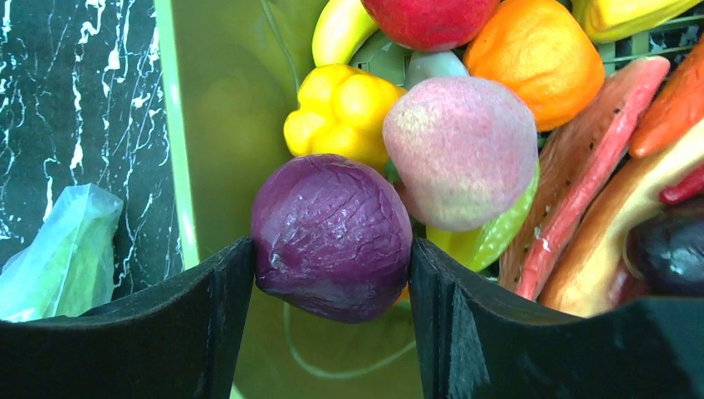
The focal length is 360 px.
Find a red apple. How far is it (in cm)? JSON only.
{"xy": [431, 25], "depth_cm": 17.1}
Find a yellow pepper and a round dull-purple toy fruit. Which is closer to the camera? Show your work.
Yellow pepper: at (333, 125), depth ~ 18.9 cm
Round dull-purple toy fruit: at (330, 222), depth ~ 12.9 cm
Compare the depths: 12.9 < 18.9
Closer: round dull-purple toy fruit
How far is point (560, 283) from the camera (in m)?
0.199
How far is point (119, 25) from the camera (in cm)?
34.0
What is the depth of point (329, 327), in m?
0.213
